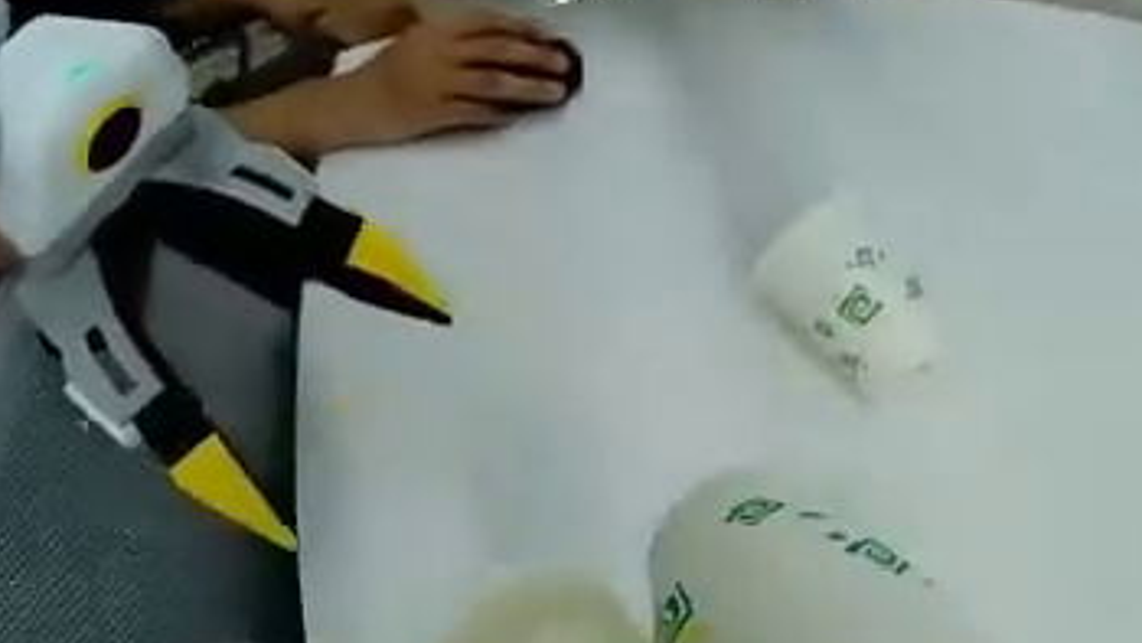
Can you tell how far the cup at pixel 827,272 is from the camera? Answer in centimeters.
About 29.9 centimeters.
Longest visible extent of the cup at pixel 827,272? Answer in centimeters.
About 8.8 centimeters.
